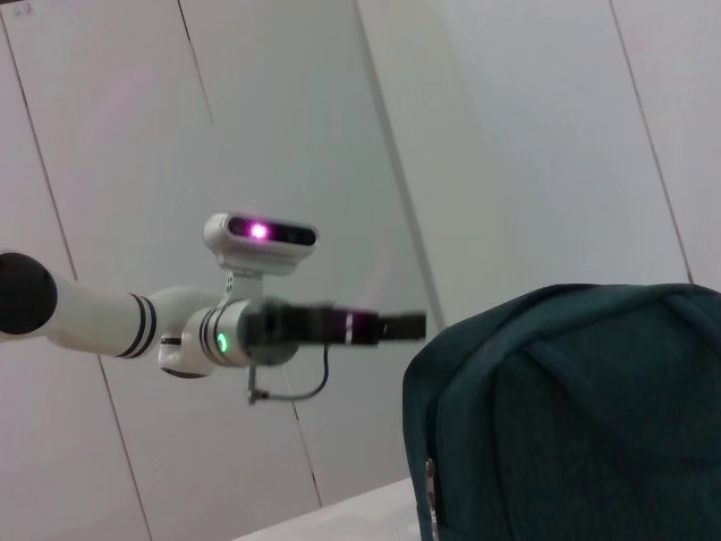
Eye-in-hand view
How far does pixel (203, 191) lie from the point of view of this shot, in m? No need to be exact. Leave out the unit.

1.54

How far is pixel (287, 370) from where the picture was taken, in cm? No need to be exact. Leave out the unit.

156

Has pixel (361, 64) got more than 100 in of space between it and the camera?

No

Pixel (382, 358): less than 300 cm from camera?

Yes

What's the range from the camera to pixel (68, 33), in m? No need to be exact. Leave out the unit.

1.52

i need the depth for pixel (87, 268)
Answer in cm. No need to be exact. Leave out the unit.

153

